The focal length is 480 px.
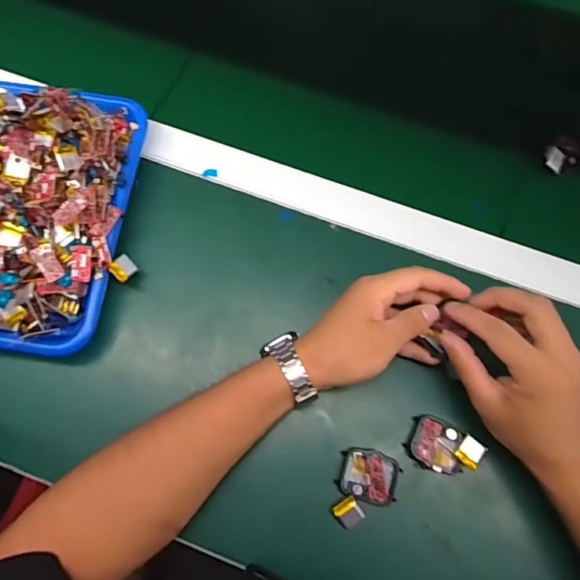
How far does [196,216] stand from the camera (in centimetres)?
44.9

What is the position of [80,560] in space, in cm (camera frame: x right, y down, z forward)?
(-13.6, 17.6, 31.2)

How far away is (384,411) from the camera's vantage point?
0.402 meters

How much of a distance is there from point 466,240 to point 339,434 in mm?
214

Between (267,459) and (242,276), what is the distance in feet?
0.521

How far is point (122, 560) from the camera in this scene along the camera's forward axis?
1.061 ft

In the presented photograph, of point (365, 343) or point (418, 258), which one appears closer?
point (365, 343)

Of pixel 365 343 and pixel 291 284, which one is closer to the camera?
pixel 365 343

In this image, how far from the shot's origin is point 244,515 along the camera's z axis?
38.5cm

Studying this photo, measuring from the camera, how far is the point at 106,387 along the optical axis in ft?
1.364

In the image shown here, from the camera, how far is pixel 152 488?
0.328 meters

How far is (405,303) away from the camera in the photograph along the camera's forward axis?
15.30 inches

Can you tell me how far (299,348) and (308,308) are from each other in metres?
0.070

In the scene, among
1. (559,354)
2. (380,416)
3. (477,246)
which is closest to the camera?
(559,354)

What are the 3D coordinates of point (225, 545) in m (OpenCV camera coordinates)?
(-0.050, 0.200, 0.376)

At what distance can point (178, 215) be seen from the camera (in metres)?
0.448

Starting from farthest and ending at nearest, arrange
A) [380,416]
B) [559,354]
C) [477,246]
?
1. [477,246]
2. [380,416]
3. [559,354]

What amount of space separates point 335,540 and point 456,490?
4.15 inches

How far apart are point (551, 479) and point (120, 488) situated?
29.8 centimetres

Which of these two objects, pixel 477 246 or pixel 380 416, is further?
pixel 477 246

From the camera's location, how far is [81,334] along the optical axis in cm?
39.7

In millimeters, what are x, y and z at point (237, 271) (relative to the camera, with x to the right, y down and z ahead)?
(-48, -17, 436)

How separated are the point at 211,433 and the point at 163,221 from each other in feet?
0.668
